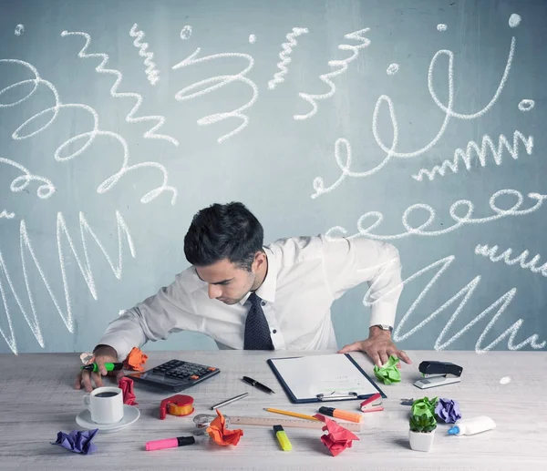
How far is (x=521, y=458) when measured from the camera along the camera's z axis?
48.4 inches

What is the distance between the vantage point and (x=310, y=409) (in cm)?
147

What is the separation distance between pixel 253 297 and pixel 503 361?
31.5 inches

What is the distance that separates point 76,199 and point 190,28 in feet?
3.41

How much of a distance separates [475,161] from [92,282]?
208 centimetres

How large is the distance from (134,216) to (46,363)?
4.81 feet

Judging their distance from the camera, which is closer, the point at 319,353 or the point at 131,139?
the point at 319,353

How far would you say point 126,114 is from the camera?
3.14 meters

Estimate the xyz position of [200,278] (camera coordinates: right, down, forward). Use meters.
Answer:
(-0.24, 0.14, 2.01)

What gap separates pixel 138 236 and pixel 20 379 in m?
1.57

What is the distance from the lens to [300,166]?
10.4ft

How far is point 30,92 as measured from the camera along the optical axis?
3133mm

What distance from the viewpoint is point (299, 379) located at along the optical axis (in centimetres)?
164

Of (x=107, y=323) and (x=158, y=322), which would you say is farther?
(x=107, y=323)

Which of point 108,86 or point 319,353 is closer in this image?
point 319,353

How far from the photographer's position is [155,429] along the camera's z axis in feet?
4.48

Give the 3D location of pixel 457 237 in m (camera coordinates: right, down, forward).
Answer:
(0.95, 0.01, 3.21)

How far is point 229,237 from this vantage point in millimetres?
1906

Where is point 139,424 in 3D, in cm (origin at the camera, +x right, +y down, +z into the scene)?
(-30, 42, 139)

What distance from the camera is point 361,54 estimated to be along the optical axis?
123 inches

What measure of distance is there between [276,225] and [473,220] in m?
1.01
